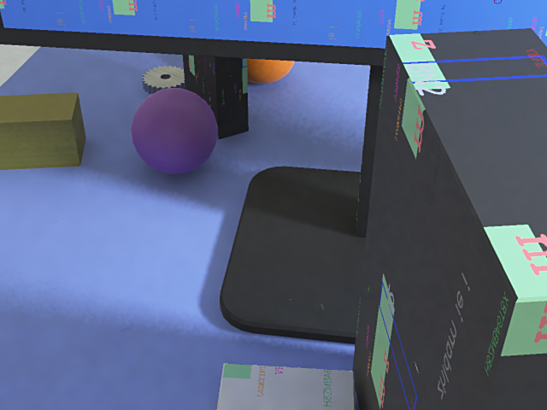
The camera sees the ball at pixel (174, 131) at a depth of 557 mm.
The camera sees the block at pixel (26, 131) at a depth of 586 mm.
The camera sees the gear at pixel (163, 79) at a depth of 716 mm.
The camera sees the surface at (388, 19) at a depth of 417 mm.
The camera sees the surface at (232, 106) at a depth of 627 mm.
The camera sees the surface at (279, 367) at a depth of 416 mm.
